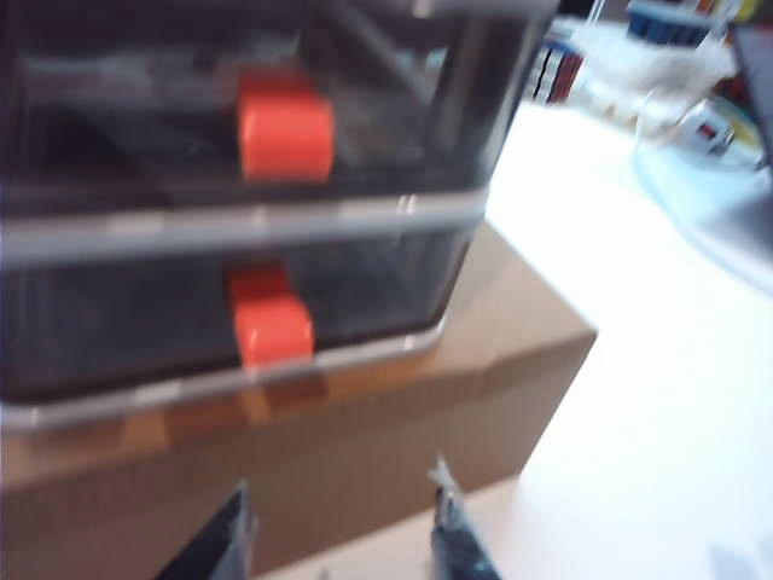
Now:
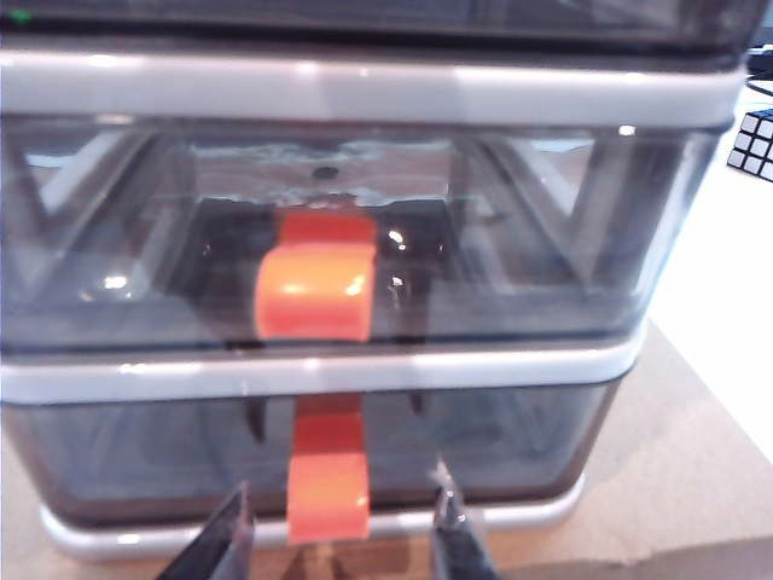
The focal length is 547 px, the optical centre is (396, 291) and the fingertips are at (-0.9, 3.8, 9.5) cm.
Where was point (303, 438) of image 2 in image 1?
[242, 291]
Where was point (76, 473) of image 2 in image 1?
[21, 348]
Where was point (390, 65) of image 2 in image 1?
out of view
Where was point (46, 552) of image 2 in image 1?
out of view
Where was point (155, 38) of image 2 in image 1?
out of view
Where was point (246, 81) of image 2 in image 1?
out of view
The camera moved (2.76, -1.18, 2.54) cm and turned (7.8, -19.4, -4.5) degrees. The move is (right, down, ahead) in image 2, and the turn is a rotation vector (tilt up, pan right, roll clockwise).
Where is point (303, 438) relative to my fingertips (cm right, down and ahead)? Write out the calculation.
In image 1: (242, 291)
Lens distortion: small
Corrected for the turn = (242, 291) rotated by (-7.8, 19.4, 4.5) degrees = (428, 361)
Parallax in x = 428 − 303 = 125 px
Pixels from centre = 428 − 396 = 32 px
Depth = (focal length × move right − pixels from centre × move ahead) ÷ parallax = (547 × 2.76 − 32 × 2.54) ÷ 125 = (1509.72 − 81.28) ÷ 125 = 1428.44 ÷ 125 = 11.4 cm
Right of the camera = (x − centre x) × depth ÷ focal length = (303 − 396) × 11.4 ÷ 547 = -1.9 cm
Down from the camera = (y − centre y) × depth ÷ focal length = (438 − 291) × 11.4 ÷ 547 = 3.1 cm
Offset = (right, down, depth) − fingertips = (-1.9, 3.1, 11.4) − (-0.9, 3.8, 9.5) = (-1.0, -0.7, 1.9) cm
Between the fingers? no
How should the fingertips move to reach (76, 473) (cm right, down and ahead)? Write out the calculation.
In image 1: (21, 348)
Lens distortion: small
Corrected for the turn = (21, 348) rotated by (-7.8, 19.4, 4.5) degrees = (240, 392)
Parallax in x = 240 − 76 = 164 px
Pixels from centre = 240 − 396 = -156 px
Depth = (focal length × move right − pixels from centre × move ahead) ÷ parallax = (547 × 2.76 − (-156) × 2.54) ÷ 164 = (1509.72 − (-396.24)) ÷ 164 = 1905.96 ÷ 164 = 11.6 cm
Right of the camera = (x − centre x) × depth ÷ focal length = (76 − 396) × 11.6 ÷ 547 = -6.8 cm
Down from the camera = (y − centre y) × depth ÷ focal length = (473 − 291) × 11.6 ÷ 547 = 3.9 cm
Offset = (right, down, depth) − fingertips = (-6.8, 3.9, 11.6) − (-0.9, 3.8, 9.5) = (-5.9, 0.1, 2.1) cm
Between the fingers? no
